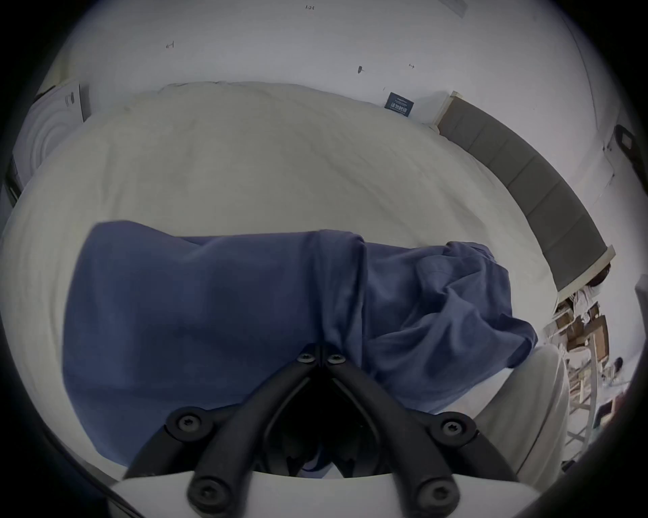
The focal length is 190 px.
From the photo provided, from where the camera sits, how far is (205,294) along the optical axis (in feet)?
0.348

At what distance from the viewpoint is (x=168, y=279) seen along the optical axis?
0.100m

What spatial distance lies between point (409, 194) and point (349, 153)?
11.6cm

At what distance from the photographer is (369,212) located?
0.210 m

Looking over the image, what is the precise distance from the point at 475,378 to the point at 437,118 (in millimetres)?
1397

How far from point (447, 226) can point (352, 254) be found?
213 mm

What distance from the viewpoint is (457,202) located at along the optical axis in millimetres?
322

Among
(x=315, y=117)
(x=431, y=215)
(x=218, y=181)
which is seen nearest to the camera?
(x=218, y=181)

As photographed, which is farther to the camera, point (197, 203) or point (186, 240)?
point (197, 203)

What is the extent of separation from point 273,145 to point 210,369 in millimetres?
266

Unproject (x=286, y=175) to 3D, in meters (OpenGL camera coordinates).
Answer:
(-0.043, 0.096, -0.203)

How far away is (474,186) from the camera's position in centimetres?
43.4

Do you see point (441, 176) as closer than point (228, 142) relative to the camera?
No

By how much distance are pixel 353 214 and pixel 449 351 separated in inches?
6.18

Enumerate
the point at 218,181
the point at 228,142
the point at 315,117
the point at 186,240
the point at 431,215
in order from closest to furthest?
the point at 186,240
the point at 218,181
the point at 228,142
the point at 431,215
the point at 315,117

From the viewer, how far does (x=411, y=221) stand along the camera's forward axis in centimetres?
22.9

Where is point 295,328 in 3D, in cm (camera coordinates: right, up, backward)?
(-1.9, -4.4, -11.7)

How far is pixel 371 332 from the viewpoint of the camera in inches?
5.00

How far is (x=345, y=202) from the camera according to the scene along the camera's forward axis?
0.676 ft

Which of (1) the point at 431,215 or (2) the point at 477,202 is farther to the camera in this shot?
(2) the point at 477,202

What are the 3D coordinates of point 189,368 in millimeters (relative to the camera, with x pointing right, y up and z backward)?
(-84, -68, -88)

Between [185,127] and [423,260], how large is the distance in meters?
0.395

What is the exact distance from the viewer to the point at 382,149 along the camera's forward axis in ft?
1.104
